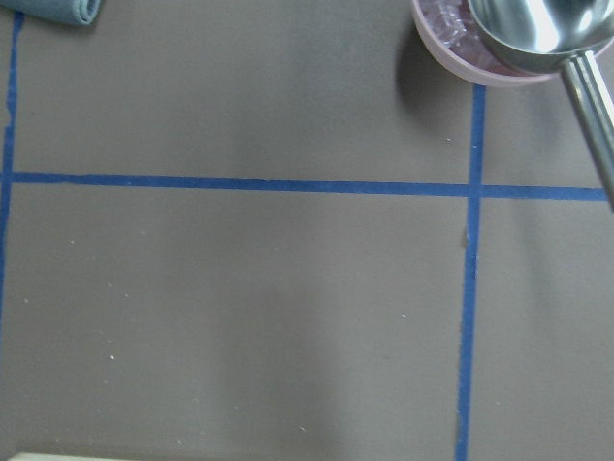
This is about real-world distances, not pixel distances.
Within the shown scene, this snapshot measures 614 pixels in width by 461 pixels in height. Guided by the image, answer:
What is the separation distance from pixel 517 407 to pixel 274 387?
196mm

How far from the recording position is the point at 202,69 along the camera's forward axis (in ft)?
1.26

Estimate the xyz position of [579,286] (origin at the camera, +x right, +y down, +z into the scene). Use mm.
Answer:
(217, 45, 355)

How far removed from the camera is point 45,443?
15.29 inches

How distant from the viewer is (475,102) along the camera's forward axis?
0.36 m

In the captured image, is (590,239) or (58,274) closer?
(590,239)

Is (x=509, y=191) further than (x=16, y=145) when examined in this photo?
No

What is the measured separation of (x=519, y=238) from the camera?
36.0 centimetres

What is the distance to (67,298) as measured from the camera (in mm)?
389

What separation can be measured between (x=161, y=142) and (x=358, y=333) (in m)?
0.23

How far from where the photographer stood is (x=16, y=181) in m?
0.40

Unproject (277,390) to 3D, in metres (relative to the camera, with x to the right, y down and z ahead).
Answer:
(-0.024, 0.133, 0.373)

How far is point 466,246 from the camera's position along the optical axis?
1.191 feet

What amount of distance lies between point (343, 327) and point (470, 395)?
0.12m

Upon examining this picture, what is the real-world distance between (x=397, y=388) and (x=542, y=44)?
10.64 inches

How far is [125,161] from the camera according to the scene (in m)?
0.39

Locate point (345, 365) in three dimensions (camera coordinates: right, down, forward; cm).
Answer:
(3.2, 11.1, 36.9)

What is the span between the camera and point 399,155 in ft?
1.21

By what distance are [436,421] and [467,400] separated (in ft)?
0.10

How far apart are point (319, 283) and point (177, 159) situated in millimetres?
161
